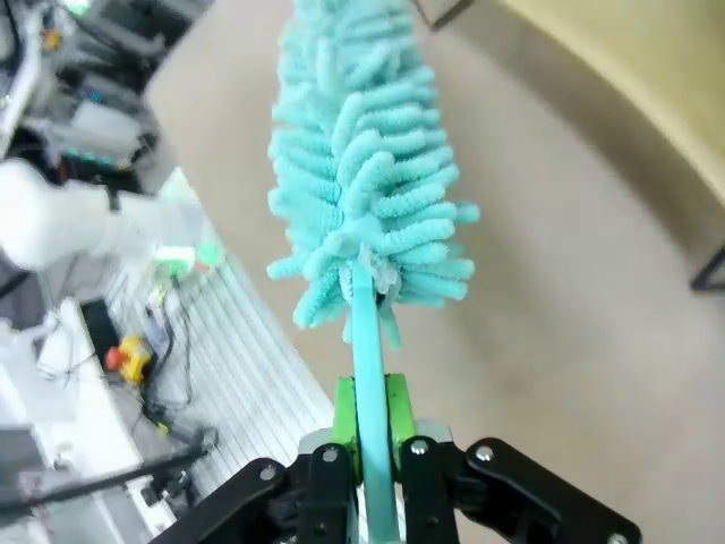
For my depth test, please say which of the spot at pixel (x=593, y=229) and the spot at pixel (x=171, y=111) is the farther object. Use a full sentence.
Between the spot at pixel (x=171, y=111) and the spot at pixel (x=593, y=229), the one that lies farther from the camera is the spot at pixel (x=171, y=111).

Work out how far the spot at pixel (x=282, y=492) is from the spot at pixel (x=344, y=477). Use a full sentence.
The straight-line distance between the spot at pixel (x=282, y=492) and the spot at pixel (x=344, y=477) is 1.7 cm.

What distance separates the spot at pixel (x=109, y=19) from the camera? Use a full sentence.
Judging by eye, the spot at pixel (x=109, y=19) is 125.0 cm from the camera.

ok so the spot at pixel (x=344, y=477) and the spot at pixel (x=324, y=78), which one is further away from the camera in this shot
Use a full sentence.
Of the pair the spot at pixel (x=344, y=477) and the spot at pixel (x=324, y=78), the one farther out is the spot at pixel (x=324, y=78).

